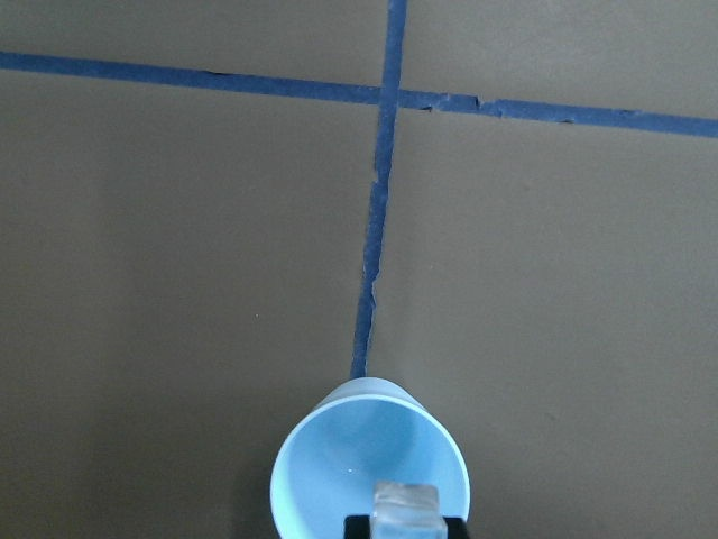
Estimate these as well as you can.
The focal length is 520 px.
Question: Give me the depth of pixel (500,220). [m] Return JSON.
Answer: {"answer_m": 0.282}

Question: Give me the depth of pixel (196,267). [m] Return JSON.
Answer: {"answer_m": 0.286}

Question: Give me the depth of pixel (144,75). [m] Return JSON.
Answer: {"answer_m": 0.287}

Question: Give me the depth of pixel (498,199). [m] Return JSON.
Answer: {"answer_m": 0.282}

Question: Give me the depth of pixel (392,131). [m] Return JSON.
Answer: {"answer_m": 0.283}

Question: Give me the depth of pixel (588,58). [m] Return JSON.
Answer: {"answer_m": 0.280}

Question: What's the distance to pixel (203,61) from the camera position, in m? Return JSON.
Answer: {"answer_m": 0.286}

